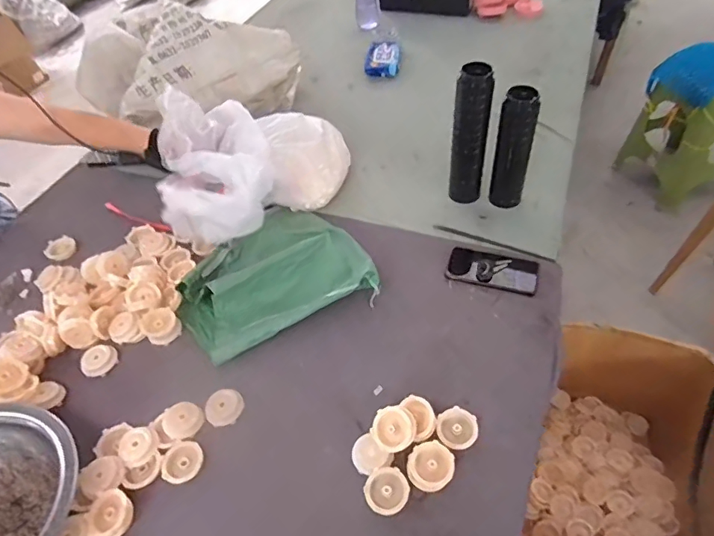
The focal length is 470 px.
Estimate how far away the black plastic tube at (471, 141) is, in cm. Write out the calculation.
Edge pixels: (478, 61), (459, 203)
True size ≈ 27.8 cm
Size in pixels = √((478 − 459)² + (203 − 61)²) = 143 px
Depth = focal length × true size / size in pixels = 470 × 27.8 / 143 = 91.4 cm
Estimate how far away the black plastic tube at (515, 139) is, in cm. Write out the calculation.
Edge pixels: (525, 85), (502, 208)
True size ≈ 24.1 cm
Size in pixels = √((525 − 502)² + (208 − 85)²) = 125 px
Depth = focal length × true size / size in pixels = 470 × 24.1 / 125 = 90.6 cm
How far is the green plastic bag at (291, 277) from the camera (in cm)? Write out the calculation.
Edge pixels: (179, 318), (355, 240)
True size ≈ 36.2 cm
Size in pixels = √((355 − 179)² + (318 − 240)²) = 193 px
Depth = focal length × true size / size in pixels = 470 × 36.2 / 193 = 88.2 cm
